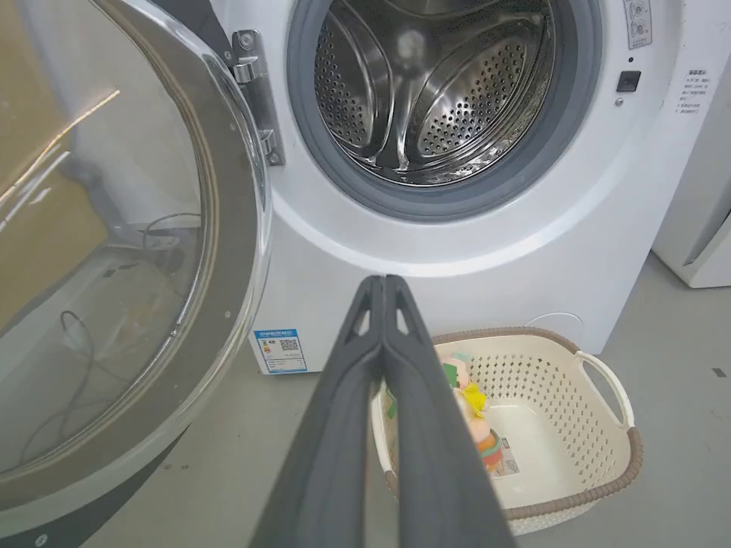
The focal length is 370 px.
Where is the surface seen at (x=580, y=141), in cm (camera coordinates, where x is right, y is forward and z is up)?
(25.7, 42.1, 15.9)

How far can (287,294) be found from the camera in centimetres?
55.0

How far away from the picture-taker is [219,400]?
2.218 ft

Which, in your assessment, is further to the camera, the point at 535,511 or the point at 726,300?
the point at 726,300

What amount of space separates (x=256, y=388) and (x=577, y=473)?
531mm

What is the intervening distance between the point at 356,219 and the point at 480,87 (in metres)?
0.428

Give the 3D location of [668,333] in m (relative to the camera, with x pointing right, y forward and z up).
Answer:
(0.598, 0.687, -0.120)

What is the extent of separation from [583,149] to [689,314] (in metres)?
0.560

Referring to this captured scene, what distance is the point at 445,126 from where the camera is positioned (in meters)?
0.751

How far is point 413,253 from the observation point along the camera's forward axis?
1.701 ft

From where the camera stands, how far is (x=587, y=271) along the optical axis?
0.515 m

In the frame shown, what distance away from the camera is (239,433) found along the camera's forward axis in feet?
2.046

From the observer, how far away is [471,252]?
0.517m

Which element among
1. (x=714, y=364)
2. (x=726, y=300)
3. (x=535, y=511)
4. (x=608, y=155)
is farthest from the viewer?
(x=726, y=300)

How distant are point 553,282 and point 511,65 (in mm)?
427

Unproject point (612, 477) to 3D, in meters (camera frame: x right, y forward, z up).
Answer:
(0.278, 0.398, -0.231)

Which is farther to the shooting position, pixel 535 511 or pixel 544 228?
pixel 544 228

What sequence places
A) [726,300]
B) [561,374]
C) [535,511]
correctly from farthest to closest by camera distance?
[726,300] → [561,374] → [535,511]

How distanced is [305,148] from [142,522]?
0.558m

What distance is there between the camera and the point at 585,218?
461 mm

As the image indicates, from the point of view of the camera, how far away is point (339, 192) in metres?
0.470

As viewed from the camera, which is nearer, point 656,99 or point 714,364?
point 656,99

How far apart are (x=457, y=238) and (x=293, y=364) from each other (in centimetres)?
35.4
